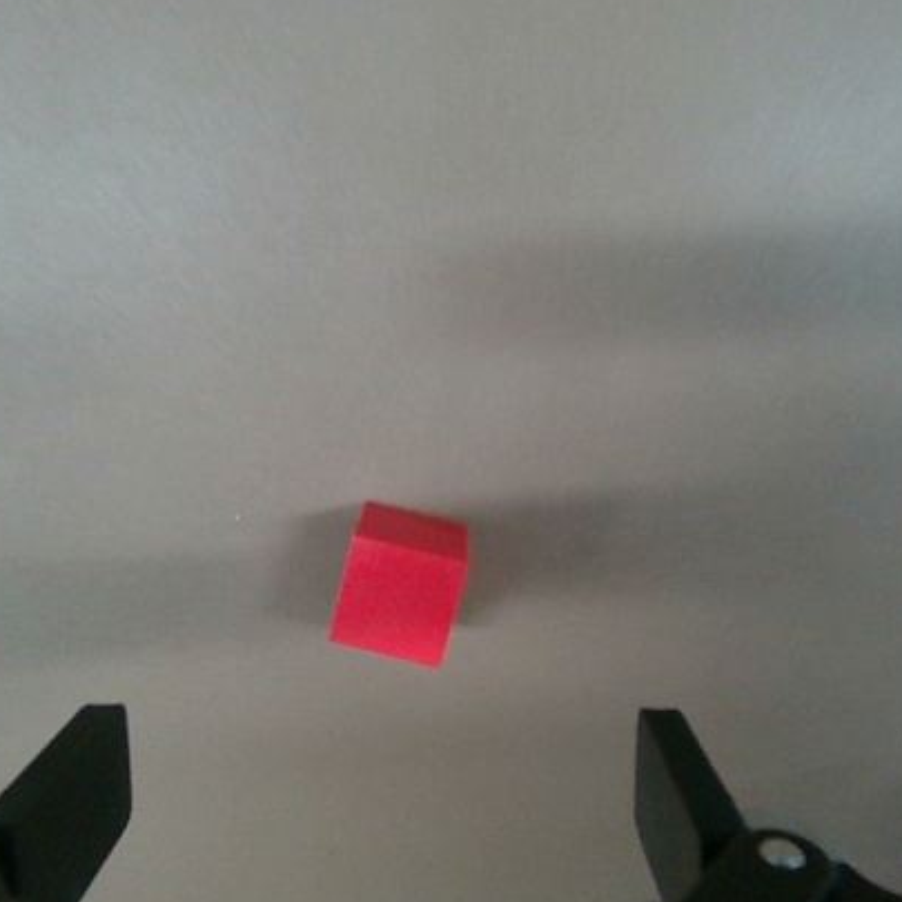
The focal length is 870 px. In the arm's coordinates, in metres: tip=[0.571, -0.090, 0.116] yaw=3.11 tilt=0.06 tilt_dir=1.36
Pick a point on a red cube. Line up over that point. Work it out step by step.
Red cube: at (404, 577)
Going straight down, the gripper lands at: (407, 601)
Error right in the picture ≈ 0.000 m
Error up in the picture ≈ 0.008 m
Picture right, in the arm's axes = (cos(yaw), sin(yaw)) = (cos(3.11), sin(3.11)) = (-1.000, 0.032)
Picture up, in the arm's axes = (-sin(yaw), cos(yaw)) = (-0.032, -1.000)
Move = error right × picture right + error up × picture up = 0.000 × (-1.000, 0.032) + 0.008 × (-0.032, -1.000) = (0.000, -0.008) m
Target = tip + move = (0.571, -0.090) + (0.000, -0.008) = (0.571, -0.098) m
Distance to move = √(0.000² + (-0.008)²) = 0.008 m
Lined up before the move (within 0.02 m)? 0.008 < 0.02, so yes
